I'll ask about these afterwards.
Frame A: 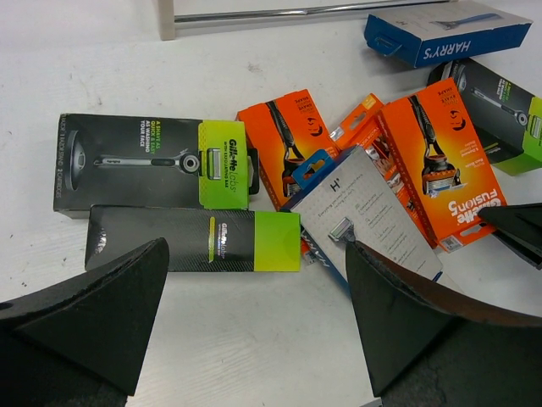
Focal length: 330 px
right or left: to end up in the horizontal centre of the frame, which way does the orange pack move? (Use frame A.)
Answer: left
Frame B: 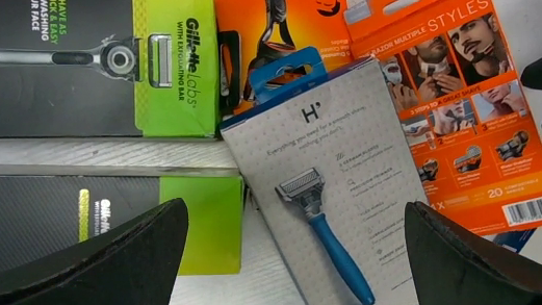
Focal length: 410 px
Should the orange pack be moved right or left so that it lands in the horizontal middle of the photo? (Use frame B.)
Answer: left
